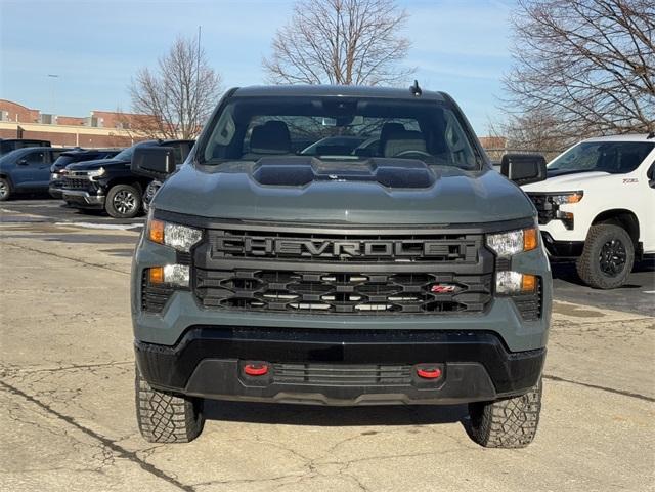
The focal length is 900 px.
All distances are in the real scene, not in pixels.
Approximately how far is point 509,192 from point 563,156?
796 centimetres

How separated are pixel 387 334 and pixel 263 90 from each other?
249cm

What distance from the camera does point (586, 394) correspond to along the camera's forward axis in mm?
5809

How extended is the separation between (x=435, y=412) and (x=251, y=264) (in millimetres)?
1944

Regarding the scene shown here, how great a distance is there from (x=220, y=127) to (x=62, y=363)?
2139 millimetres

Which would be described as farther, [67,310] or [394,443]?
[67,310]

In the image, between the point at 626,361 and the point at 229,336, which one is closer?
the point at 229,336

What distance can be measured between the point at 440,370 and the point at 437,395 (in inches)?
4.7

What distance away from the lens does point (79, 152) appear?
79.6 feet

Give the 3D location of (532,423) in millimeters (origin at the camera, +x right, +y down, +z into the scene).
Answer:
(1030, 891, 4504)

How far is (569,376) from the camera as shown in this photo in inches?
246

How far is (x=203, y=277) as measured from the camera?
3.94m

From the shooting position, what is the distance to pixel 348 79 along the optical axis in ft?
93.4

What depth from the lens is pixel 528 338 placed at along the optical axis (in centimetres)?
400

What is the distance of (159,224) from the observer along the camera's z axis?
4105mm

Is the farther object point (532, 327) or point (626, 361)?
point (626, 361)

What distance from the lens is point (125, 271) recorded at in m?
11.2

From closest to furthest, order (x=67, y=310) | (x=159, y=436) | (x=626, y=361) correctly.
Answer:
1. (x=159, y=436)
2. (x=626, y=361)
3. (x=67, y=310)

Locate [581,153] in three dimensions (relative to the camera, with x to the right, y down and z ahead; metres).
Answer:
(3.31, -1.21, 11.68)

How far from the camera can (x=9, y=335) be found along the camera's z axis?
7137 millimetres

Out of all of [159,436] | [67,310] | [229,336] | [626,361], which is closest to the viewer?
[229,336]

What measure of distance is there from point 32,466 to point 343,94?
292cm

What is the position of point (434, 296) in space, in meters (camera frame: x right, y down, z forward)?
(0.47, 0.22, 3.94)
